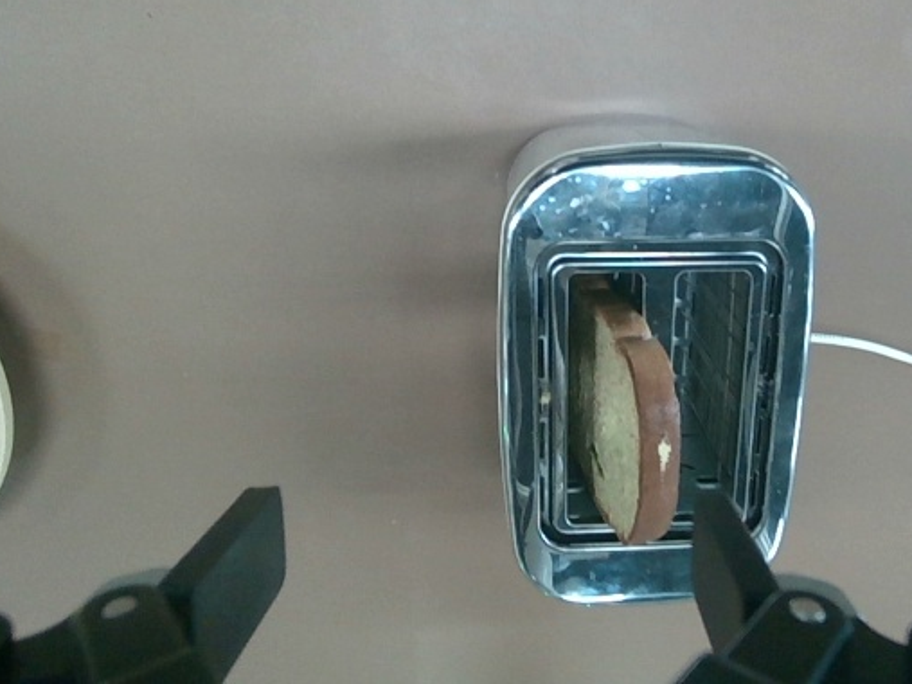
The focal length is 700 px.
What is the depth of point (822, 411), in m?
0.56
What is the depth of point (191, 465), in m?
0.55
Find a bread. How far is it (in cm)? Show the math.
Location: (623, 404)
Endpoints: (624, 301), (624, 542)
Size in pixels = 542 - 301 = 241 px
Physical size ~ 11.2 cm
Distance = focal length * physical size / size in pixels = 700 * 11.2 / 241 = 32.5 cm
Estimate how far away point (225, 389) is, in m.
0.54
